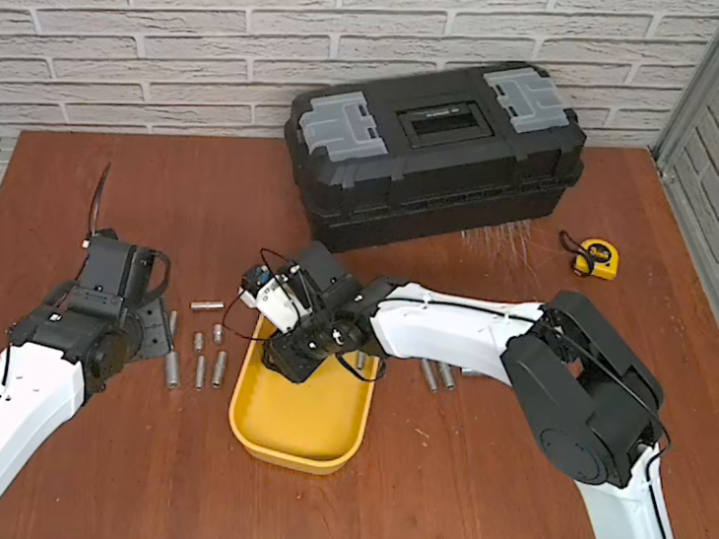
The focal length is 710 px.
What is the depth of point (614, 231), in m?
1.120
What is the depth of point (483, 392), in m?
0.954
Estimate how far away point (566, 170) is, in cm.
104.8
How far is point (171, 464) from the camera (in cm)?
89.0
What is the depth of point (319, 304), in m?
0.779
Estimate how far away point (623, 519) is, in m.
0.585
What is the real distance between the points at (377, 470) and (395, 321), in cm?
28.7
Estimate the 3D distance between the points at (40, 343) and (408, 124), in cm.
61.7
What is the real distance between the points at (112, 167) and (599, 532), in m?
0.883
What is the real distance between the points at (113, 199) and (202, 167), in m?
0.157
